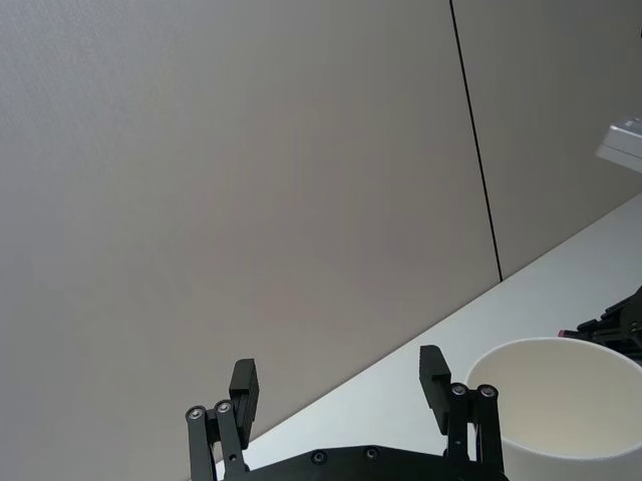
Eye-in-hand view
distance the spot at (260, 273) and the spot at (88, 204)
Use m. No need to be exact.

0.16

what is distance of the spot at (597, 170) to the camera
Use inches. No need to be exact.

24

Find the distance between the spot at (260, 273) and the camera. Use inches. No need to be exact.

15

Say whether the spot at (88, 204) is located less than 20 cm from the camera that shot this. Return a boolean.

False

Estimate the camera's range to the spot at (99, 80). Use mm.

303

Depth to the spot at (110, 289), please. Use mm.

333

